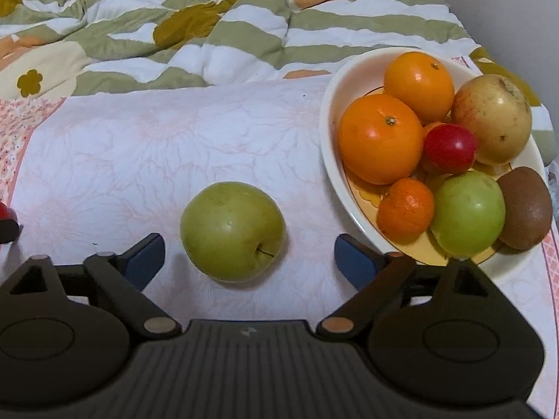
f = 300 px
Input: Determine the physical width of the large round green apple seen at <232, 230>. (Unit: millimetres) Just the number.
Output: 53
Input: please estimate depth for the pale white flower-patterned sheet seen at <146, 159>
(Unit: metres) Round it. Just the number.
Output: 0.22
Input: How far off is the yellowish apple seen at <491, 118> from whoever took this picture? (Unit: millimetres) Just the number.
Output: 157
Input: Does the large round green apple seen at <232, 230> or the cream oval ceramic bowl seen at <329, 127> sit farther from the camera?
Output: cream oval ceramic bowl
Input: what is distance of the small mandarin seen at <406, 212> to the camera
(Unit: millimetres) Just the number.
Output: 151
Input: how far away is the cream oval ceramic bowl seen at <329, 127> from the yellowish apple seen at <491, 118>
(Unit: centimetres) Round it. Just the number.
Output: 12
